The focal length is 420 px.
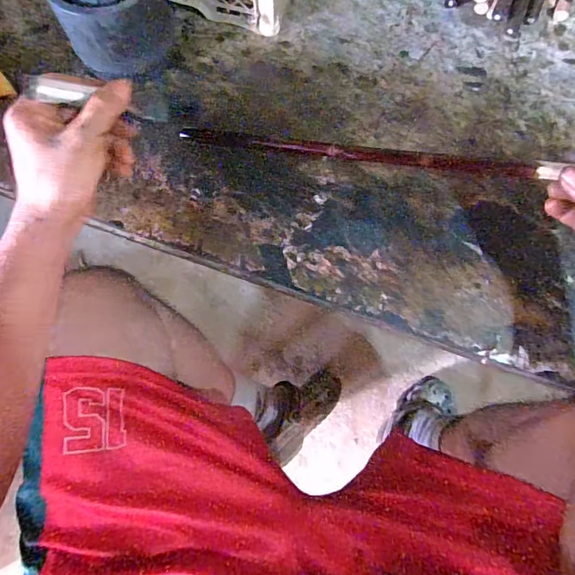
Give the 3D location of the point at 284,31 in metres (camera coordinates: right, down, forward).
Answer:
(-0.003, -0.296, 0.444)

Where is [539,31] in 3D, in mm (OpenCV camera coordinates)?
(282, -289, 437)

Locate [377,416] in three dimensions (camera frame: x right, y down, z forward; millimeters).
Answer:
(183, 251, 914)

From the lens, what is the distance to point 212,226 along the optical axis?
0.413 metres

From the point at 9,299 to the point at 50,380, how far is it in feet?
0.501

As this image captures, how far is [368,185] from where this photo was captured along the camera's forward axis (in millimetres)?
421

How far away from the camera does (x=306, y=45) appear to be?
44.3 cm

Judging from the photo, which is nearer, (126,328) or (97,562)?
(97,562)

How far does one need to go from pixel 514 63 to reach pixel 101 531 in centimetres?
61.5

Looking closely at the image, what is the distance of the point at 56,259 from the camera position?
1.048 feet

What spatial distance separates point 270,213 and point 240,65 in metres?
0.177

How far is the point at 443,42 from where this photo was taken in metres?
0.440

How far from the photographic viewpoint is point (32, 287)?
0.310 meters

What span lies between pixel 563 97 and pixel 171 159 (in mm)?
421

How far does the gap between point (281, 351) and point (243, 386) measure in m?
0.218

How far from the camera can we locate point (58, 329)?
44.8 cm

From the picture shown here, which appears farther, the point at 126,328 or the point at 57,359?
the point at 126,328

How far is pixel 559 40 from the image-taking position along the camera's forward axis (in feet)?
1.432

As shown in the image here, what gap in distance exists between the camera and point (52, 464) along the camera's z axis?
0.413m

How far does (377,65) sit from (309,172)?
0.150m
